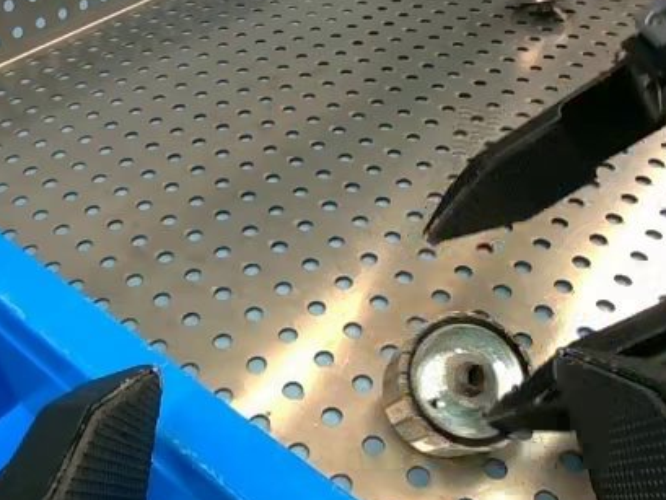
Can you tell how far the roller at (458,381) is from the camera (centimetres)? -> around 17.6 centimetres
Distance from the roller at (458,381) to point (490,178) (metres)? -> around 0.063 metres
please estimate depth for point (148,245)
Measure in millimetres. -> around 246 millimetres
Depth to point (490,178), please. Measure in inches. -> around 7.8 inches
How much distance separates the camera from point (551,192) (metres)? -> around 0.200 metres
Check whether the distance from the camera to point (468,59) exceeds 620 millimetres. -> nope
